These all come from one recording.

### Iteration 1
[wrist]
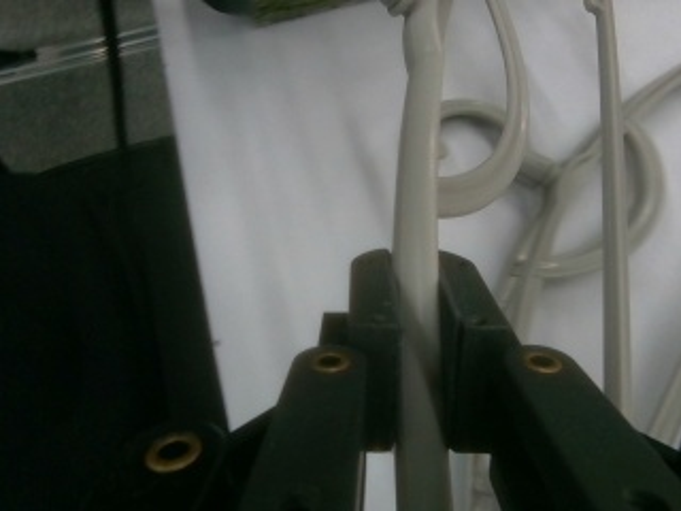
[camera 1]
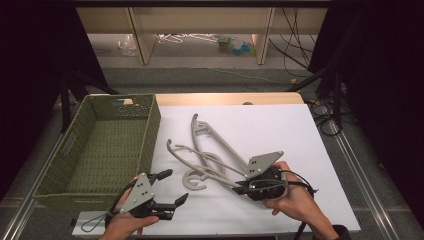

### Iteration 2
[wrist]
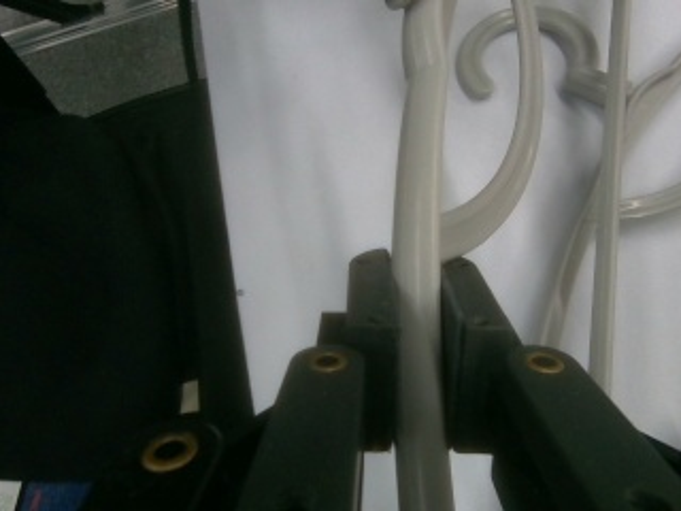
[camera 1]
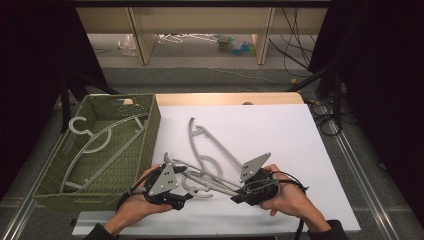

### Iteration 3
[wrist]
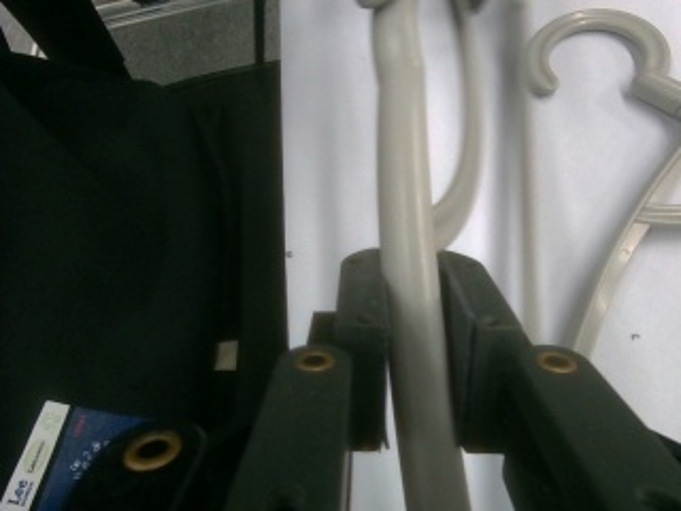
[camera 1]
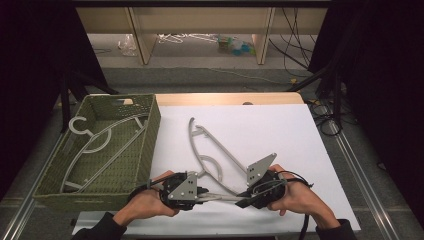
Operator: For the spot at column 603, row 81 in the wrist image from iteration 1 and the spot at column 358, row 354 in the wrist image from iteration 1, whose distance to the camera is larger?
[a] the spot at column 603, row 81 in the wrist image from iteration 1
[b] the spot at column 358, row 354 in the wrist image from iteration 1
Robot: a
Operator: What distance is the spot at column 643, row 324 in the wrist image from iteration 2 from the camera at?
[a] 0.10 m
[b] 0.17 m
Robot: b
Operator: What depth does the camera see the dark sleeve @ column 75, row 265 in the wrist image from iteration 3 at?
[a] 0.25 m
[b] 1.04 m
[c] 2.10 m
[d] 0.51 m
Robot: a
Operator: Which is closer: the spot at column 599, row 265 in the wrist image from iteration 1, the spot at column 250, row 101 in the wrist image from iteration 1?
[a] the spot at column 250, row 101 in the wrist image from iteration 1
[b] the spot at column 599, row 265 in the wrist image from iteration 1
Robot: b
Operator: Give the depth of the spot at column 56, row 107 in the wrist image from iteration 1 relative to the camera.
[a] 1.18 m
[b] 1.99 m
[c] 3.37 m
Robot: a
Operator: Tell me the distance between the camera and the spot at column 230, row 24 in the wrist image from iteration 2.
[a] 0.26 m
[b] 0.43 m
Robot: a
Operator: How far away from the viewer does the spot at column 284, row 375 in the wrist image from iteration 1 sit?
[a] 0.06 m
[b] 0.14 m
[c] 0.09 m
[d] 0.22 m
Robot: d
